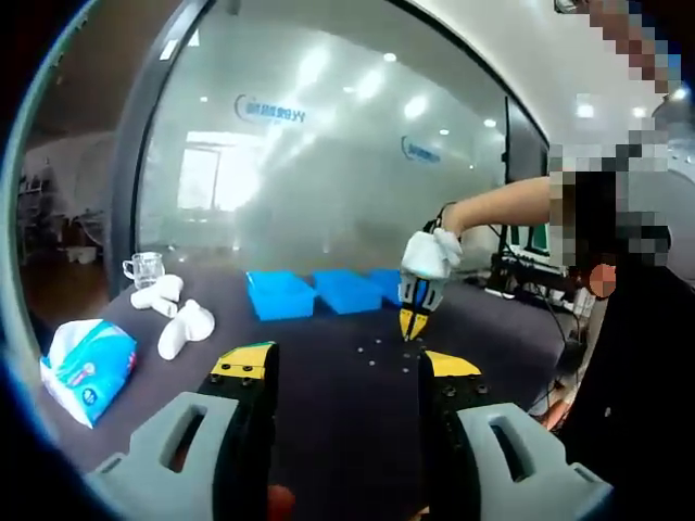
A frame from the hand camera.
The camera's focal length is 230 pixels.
1. How far away does point [437, 293] sit from the point where this was shot? A rough figure will do.
36 cm
2. Not the pixel distance, the real one: how far is point [437, 293] from point [249, 157]? A rough figure will do.
62 cm
3. I need to know which is nearer the camera, point [440, 403] or point [249, 157].
point [440, 403]
4. Estimate the camera's range to point [340, 352]. A rough figure will do.
33 cm
5. Is point [174, 164] nearer to the camera than point [306, 92], or the other way round?
point [174, 164]
